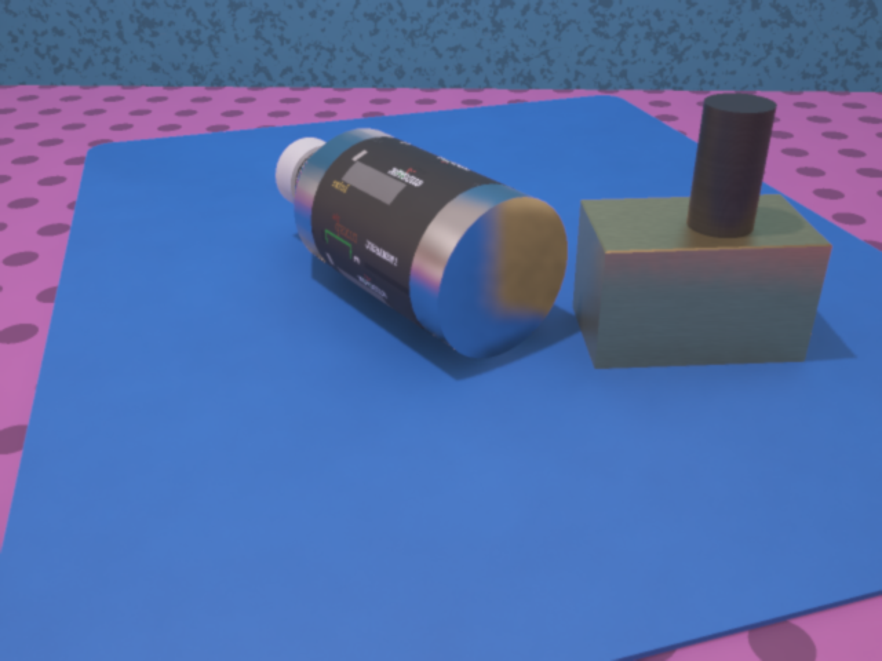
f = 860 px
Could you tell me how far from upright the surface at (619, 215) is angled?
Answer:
90 degrees.
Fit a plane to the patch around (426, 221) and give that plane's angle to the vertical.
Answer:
47 degrees.
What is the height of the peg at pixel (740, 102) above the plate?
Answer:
4 cm.
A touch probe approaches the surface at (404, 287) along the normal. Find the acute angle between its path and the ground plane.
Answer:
1 degree.
